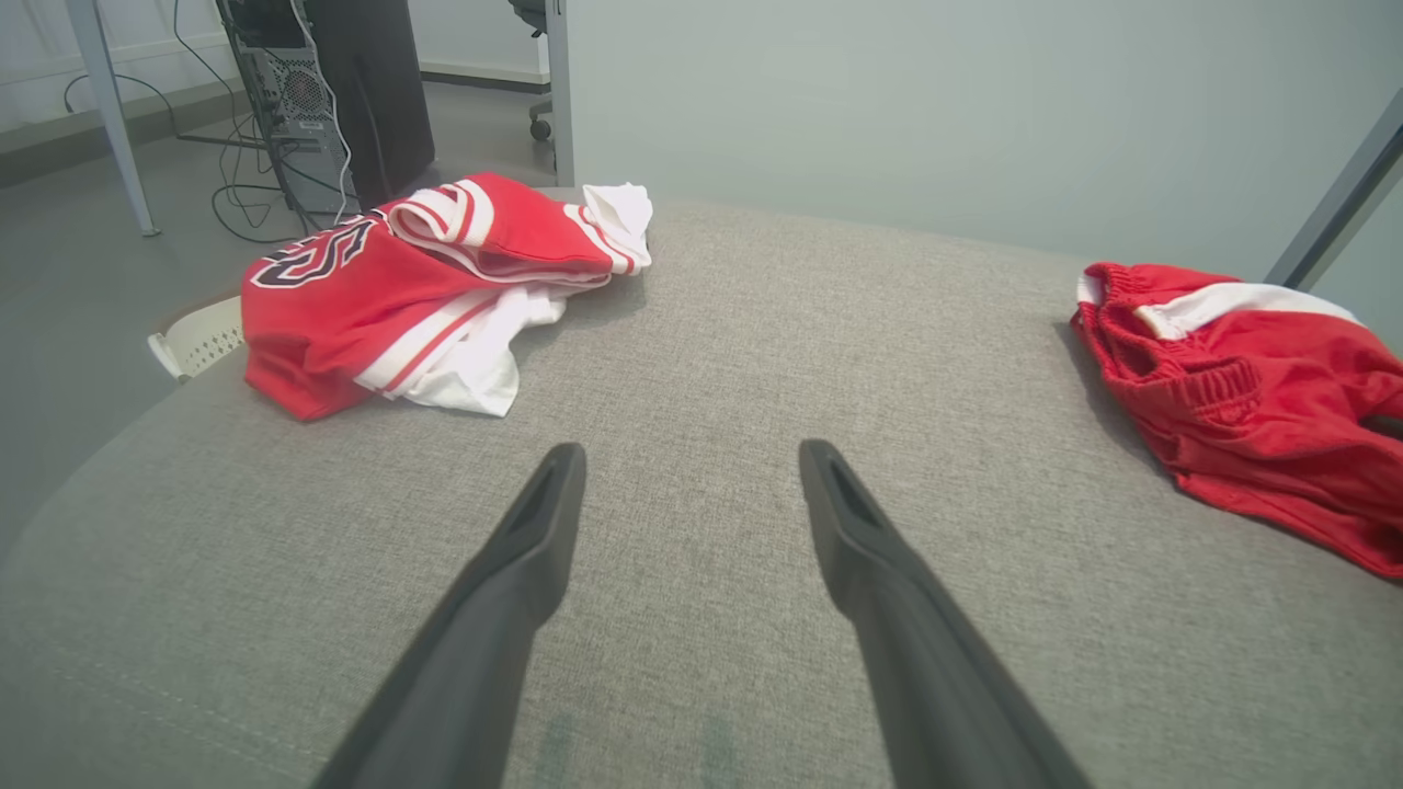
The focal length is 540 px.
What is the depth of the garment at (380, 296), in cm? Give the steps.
Actual size: about 15.5 cm
Opposite edges: (242, 300), (573, 292)
Apparent size = sqrt((573 - 242)^2 + (300 - 292)^2) = 331 px
Distance = focal length * actual size / apparent size = 540 * 15.5 / 331 = 25.3 cm
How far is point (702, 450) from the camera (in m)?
0.227
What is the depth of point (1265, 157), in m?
0.590
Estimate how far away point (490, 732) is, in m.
0.065
